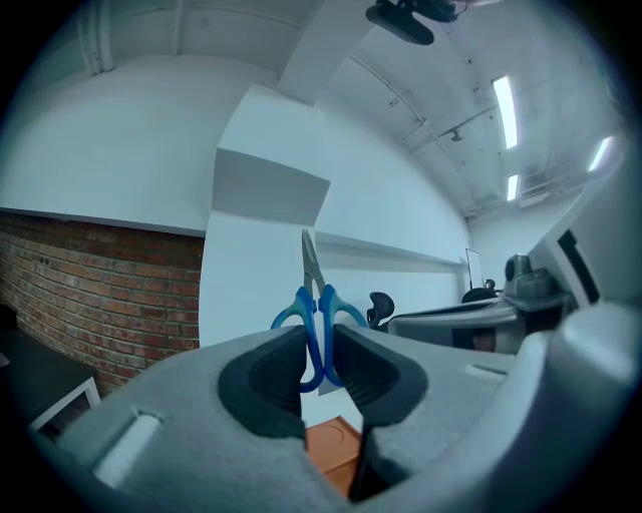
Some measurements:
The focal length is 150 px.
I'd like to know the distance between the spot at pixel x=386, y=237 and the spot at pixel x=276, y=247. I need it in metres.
0.728 m

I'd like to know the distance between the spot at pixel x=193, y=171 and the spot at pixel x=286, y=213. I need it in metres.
0.447 m

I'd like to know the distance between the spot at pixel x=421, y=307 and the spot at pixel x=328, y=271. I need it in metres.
1.152 m

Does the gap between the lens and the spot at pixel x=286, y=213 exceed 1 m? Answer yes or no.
no

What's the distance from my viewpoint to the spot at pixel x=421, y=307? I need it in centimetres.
130.7 cm

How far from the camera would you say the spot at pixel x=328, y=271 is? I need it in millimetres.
861 mm

